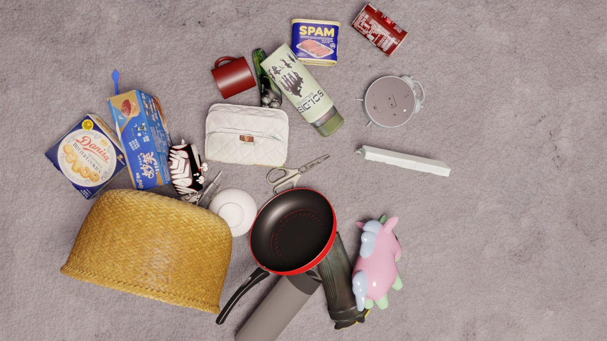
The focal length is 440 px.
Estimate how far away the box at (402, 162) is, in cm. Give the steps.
Edges: (355, 150), (450, 170)
Actual size across the line of sight ≈ 22.5 cm
Size in the image = √((450 - 355)² + (170 - 150)²) = 97 px
Depth = focal length × actual size / size in the image = 440 × 22.5 / 97 = 102.1 cm
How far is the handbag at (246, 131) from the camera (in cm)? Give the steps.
Edges: (205, 135), (288, 135)
Actual size across the line of sight ≈ 19.3 cm
Size in the image = 288 - 205 = 83 px
Depth = focal length × actual size / size in the image = 440 × 19.3 / 83 = 102.3 cm
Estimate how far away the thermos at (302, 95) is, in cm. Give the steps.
Edges: (272, 53), (335, 131)
Actual size across the line of sight ≈ 23.4 cm
Size in the image = √((335 - 272)² + (131 - 53)²) = 100 px
Depth = focal length × actual size / size in the image = 440 × 23.4 / 100 = 103.0 cm
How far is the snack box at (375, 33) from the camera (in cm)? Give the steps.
Edges: (358, 13), (399, 46)
Actual size across the line of sight ≈ 12.5 cm
Size in the image = √((399 - 358)² + (46 - 13)²) = 53 px
Depth = focal length × actual size / size in the image = 440 × 12.5 / 53 = 103.8 cm
